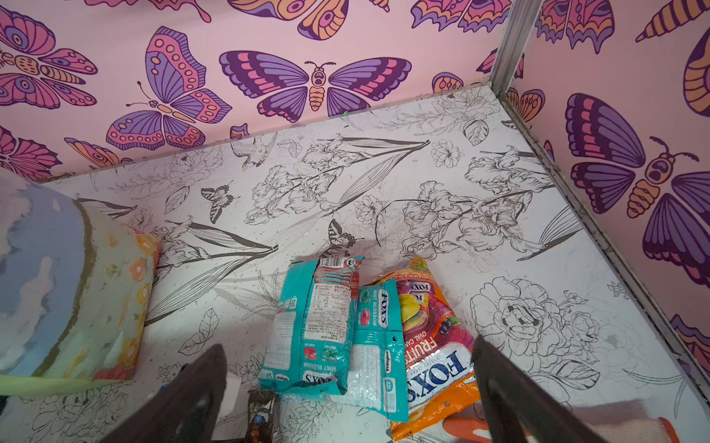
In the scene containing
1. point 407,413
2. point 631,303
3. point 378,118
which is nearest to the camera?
point 407,413

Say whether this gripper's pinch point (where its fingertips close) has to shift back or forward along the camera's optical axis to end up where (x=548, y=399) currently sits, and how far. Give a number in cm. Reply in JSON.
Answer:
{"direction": "back", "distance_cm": 2.8}

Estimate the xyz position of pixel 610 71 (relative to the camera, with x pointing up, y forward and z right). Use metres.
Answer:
(0.186, 0.345, 0.362)

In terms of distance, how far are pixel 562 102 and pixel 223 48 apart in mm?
610

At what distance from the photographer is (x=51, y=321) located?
260 millimetres

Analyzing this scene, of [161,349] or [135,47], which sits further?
[135,47]

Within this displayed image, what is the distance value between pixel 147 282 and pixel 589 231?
2.317 ft

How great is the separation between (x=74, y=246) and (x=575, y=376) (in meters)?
0.584

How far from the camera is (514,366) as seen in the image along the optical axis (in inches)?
3.06

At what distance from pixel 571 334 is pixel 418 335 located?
0.618 feet

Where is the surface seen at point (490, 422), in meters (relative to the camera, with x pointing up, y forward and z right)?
(-0.065, 0.084, 0.048)

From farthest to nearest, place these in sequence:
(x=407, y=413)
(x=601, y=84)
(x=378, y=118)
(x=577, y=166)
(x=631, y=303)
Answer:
1. (x=378, y=118)
2. (x=577, y=166)
3. (x=601, y=84)
4. (x=631, y=303)
5. (x=407, y=413)

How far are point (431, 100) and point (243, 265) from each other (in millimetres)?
487

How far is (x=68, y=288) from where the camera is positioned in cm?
27.4

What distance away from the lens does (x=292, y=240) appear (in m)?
0.421

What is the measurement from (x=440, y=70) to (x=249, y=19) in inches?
15.27

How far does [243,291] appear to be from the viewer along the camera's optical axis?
0.389 metres

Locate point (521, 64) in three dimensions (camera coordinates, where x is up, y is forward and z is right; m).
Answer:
(0.290, 0.509, 0.354)

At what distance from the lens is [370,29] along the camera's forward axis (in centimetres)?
46.9

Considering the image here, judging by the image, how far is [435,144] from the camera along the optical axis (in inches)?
18.83

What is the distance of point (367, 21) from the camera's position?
45.7 cm

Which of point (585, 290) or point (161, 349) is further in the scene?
point (161, 349)

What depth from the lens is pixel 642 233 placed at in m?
0.339

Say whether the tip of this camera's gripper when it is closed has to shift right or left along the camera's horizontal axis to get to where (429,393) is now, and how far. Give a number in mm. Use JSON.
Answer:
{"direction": "right", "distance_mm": 89}

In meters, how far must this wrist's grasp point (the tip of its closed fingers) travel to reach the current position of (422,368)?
0.224

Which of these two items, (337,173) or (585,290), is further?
(337,173)

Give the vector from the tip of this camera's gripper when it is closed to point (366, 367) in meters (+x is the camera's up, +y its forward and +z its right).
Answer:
(-0.105, 0.178, 0.021)
